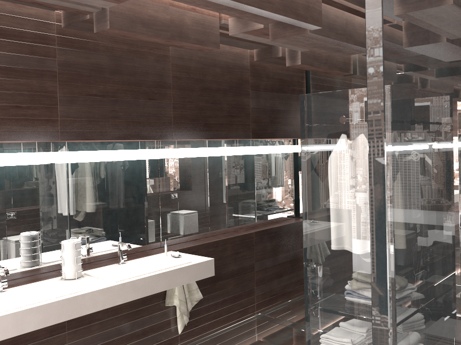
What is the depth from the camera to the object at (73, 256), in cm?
335.9
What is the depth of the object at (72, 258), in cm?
335.1
